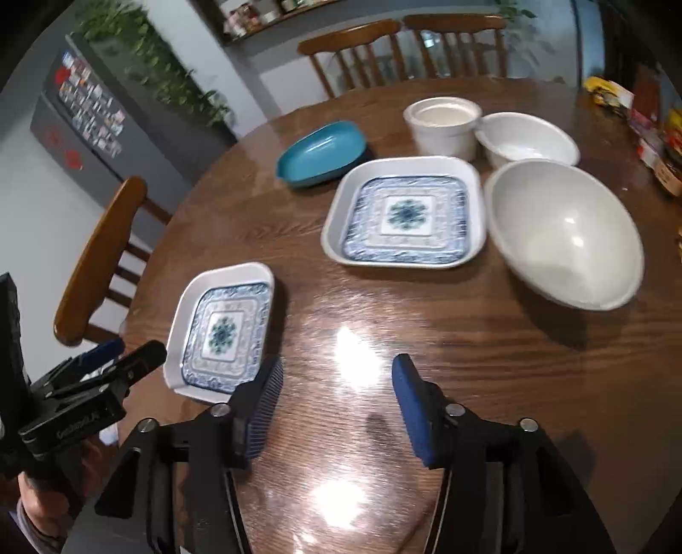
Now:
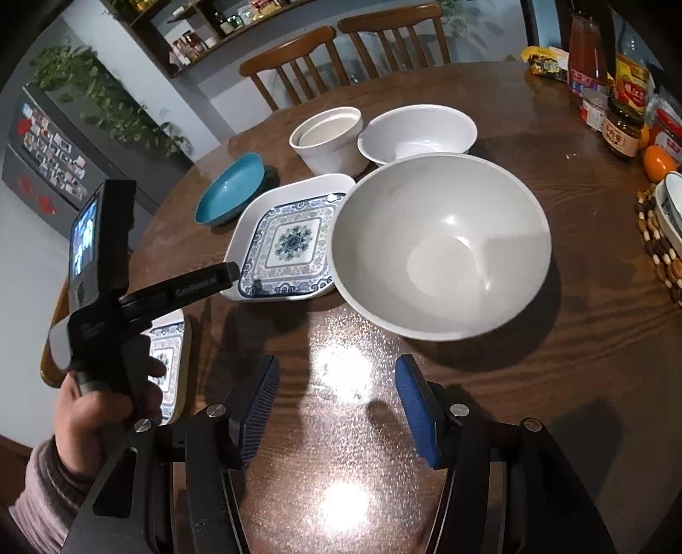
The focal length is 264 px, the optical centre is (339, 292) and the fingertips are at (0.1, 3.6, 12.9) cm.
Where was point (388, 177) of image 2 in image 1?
[523, 173]
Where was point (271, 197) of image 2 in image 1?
[378, 166]
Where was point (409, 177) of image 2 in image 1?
[538, 177]
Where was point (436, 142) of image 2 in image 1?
[539, 150]
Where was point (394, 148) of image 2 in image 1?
[502, 148]
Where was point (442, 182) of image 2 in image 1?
[560, 189]
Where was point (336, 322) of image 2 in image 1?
[464, 295]
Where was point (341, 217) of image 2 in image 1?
[492, 196]
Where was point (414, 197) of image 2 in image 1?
[538, 195]
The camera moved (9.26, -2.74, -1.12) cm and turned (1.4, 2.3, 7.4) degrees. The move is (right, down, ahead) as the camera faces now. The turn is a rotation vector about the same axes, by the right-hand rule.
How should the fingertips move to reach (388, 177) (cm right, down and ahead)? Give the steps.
Same point in image 1: (523, 173)
Lens distortion: too large to triangulate
Depth by eye ≈ 18.0 cm
Right of the camera ≈ 3.7 cm
Down from the camera ≈ -8.5 cm
Offset = (right, down, depth) − fingertips = (3.7, -8.5, 18.0) − (0.1, 3.6, 12.9) = (3.6, -12.1, 5.1) cm
Between the fingers? no
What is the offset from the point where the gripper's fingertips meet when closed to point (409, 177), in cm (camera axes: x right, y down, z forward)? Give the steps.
Same point in image 1: (538, 177)
Lens distortion: too large to triangulate
Depth by eye ≈ 17.9 cm
Right of the camera ≈ 5.3 cm
Down from the camera ≈ -8.6 cm
Offset = (right, down, depth) − fingertips = (5.3, -8.6, 17.9) − (0.1, 3.6, 12.9) = (5.2, -12.2, 5.0) cm
Between the fingers? no
